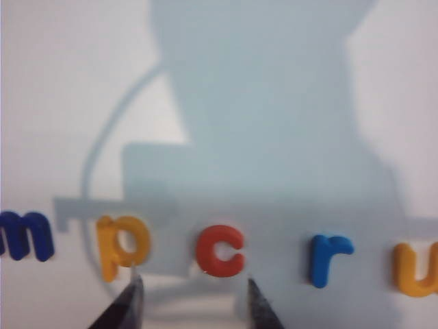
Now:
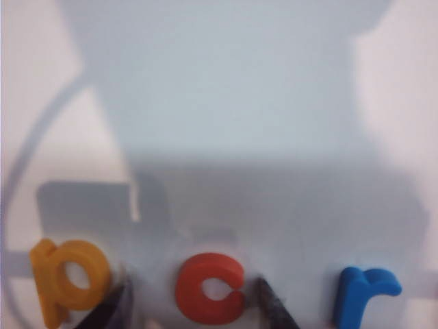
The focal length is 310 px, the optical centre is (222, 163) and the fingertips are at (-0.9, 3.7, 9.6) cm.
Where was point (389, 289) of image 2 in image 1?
[345, 250]
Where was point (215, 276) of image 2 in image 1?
[223, 240]
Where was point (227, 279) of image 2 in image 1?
[232, 242]
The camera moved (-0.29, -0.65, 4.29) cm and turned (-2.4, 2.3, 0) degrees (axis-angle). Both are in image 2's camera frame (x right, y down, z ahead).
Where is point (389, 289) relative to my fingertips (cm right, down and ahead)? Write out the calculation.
Same point in image 1: (345, 250)
Lens distortion: small
Without the rotation = (345, 250) rotated by (2.4, -2.3, 0) degrees = (330, 235)
Parallax in x = 330 − 389 = -59 px
Pixels from centre = 330 − 222 = 108 px
Depth = (focal length × move right − pixels from centre × move ahead) / parallax = (310 × (-0.29) − 108 × 4.29) / (-59) = (-89.9 − 463.32) / (-59) = -553.22 / (-59) = 9.4 cm
Right of the camera = (x − centre x) × depth / focal length = (389 − 222) × 9.4 / 310 = 5.1 cm
Down from the camera = (y − centre y) × depth / focal length = (289 − 163) × 9.4 / 310 = 3.8 cm
Offset = (right, down, depth) − fingertips = (5.1, 3.8, 9.4) − (-0.9, 3.7, 9.6) = (6.0, 0.1, -0.2) cm
Would closing now pinch that exact spot? no
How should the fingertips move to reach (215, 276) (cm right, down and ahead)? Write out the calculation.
Same point in image 1: (223, 240)
Lens distortion: small
Without the rotation = (223, 240) rotated by (2.4, -2.3, 0) degrees = (211, 226)
Parallax in y = 226 − 276 = -50 px
Pixels from centre = 226 − 163 = 63 px
Depth = (focal length × move down − pixels from centre × move ahead) / parallax = (310 × (-0.65) − 63 × 4.29) / (-50) = (-201.5 − 270.27) / (-50) = -471.77 / (-50) = 9.4 cm
Right of the camera = (x − centre x) × depth / focal length = (215 − 222) × 9.4 / 310 = -0.2 cm
Down from the camera = (y − centre y) × depth / focal length = (276 − 163) × 9.4 / 310 = 3.4 cm
Offset = (right, down, depth) − fingertips = (-0.2, 3.4, 9.4) − (-0.9, 3.7, 9.6) = (0.7, -0.3, -0.2) cm
Would closing now pinch that exact spot? yes
